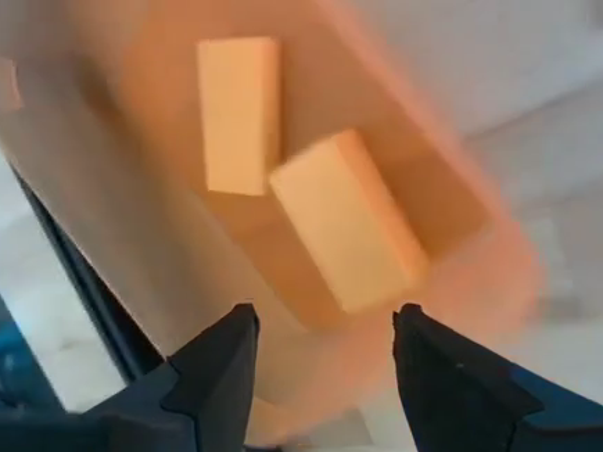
Input: Find the distance between the plain light wood block at 237,60 and the camera. A rough figure will do. Use a full sentence.
Output: The estimated depth of the plain light wood block at 237,60 from the camera is 17 cm.
Input: what length is the plain light wood block at 237,60
A rough figure will do. Use a full sentence.
Output: The longest side of the plain light wood block at 237,60 is approximately 6 cm.
